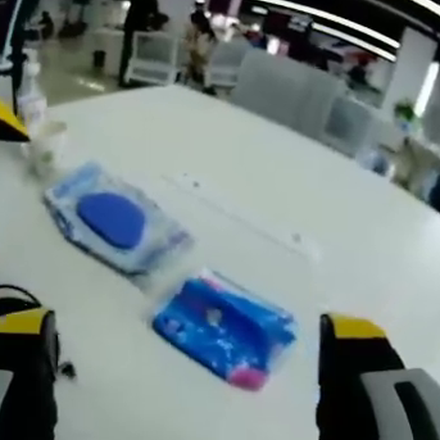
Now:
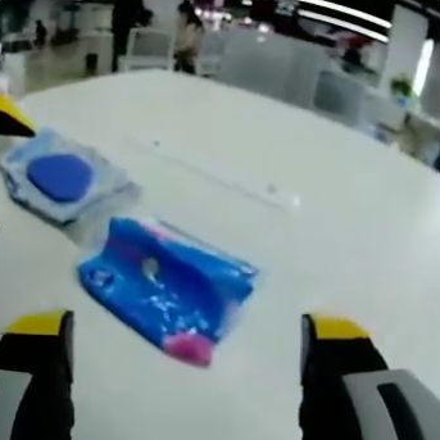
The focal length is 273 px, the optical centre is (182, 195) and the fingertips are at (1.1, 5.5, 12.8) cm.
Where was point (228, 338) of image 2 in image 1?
[277, 373]
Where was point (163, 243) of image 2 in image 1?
[227, 299]
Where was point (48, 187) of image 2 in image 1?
[104, 231]
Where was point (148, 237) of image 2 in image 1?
[214, 294]
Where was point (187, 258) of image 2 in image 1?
[244, 310]
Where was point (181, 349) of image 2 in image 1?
[240, 380]
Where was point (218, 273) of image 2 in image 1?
[266, 322]
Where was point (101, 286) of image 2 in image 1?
[175, 332]
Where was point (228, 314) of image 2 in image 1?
[276, 354]
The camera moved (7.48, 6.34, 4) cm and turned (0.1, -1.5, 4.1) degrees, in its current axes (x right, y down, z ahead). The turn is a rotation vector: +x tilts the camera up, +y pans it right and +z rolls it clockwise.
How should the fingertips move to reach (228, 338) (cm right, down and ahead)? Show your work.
In image 1: (277, 373)
Lens distortion: too large to triangulate
Estimated depth ≈ 18.6 cm
Right of the camera ≈ 3.5 cm
Down from the camera ≈ 10.9 cm
From the fingertips = (right, down, depth) - fingertips = (3.5, 10.9, 18.6) - (1.1, 5.5, 12.8) = (2.4, 5.4, 5.8) cm
Would closing now pinch that exact spot? no
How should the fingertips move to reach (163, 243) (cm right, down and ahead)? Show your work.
In image 1: (227, 299)
Lens distortion: small
Without the rotation = (227, 299) rotated by (-0.1, 1.5, -4.1) degrees = (242, 296)
Shift in x = 242 - 163 = 79 px
Pixels from centre = 242 - 182 = 60 px
Depth = (focal length · move right - pixels from centre · move ahead) / shift = (273 · 7.48 - 60 · 4) / 79 = (2042.04 - 240) / 79 = 1802.04 / 79 = 22.8 cm
Right of the camera = (x - centre x) · depth / focal length = (163 - 182) · 22.8 / 273 = -1.6 cm
Down from the camera = (y - centre y) · depth / focal length = (243 - 195) · 22.8 / 273 = 4.0 cm
From the fingertips = (right, down, depth) - fingertips = (-1.6, 4.0, 22.8) - (1.1, 5.5, 12.8) = (-2.7, -1.5, 10.0) cm
Would closing now pinch that exact spot? no
